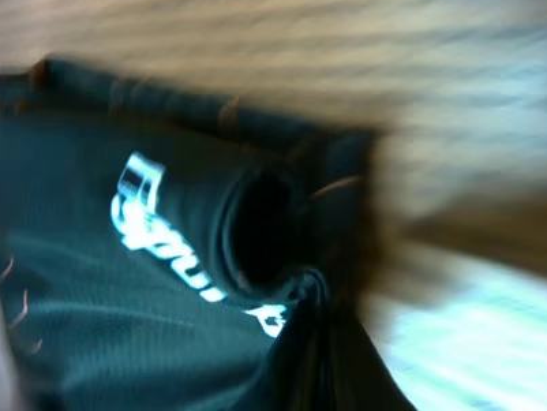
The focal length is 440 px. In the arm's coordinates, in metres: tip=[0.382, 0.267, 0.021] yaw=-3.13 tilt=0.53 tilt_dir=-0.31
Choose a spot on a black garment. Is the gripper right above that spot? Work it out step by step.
Black garment: pixel (167, 249)
Going straight down, the gripper lands at: (374, 269)
Gap right in the picture ≈ -0.045 m
Gap up in the picture ≈ 0.008 m
Picture right, in the arm's axes = (cos(yaw), sin(yaw)) = (cos(-3.13), sin(-3.13)) = (-1.000, -0.012)
Picture up, in the arm's axes = (-sin(yaw), cos(yaw)) = (0.012, -1.000)
Move = gap right × picture right + gap up × picture up = -0.045 × (-1.000, -0.012) + 0.008 × (0.012, -1.000) = (0.045, -0.007) m
New position = tip + move = (0.382, 0.267) + (0.045, -0.007) = (0.427, 0.260) m
Length of the move = √(0.045² + (-0.007)²) = 0.046 m
Lined up (within 0.02 m)? 0.046 ≥ 0.02, so no
